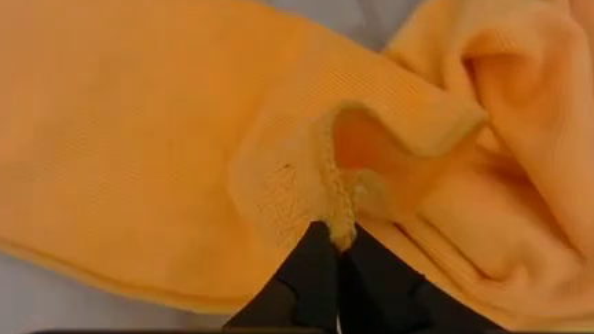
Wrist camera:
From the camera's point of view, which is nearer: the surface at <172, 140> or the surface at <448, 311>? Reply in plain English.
Comparing the surface at <172, 140> and the surface at <448, 311>, the smaller distance from the camera belongs to the surface at <448, 311>.
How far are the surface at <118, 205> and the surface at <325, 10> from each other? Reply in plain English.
A string stretched from the surface at <118, 205> to the surface at <325, 10> would measure 14.3 centimetres.
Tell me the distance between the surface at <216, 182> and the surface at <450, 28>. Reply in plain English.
The surface at <216, 182> and the surface at <450, 28> sit about 12.6 centimetres from each other.
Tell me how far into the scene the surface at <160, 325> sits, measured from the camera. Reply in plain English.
The surface at <160, 325> sits 18.1 centimetres from the camera.
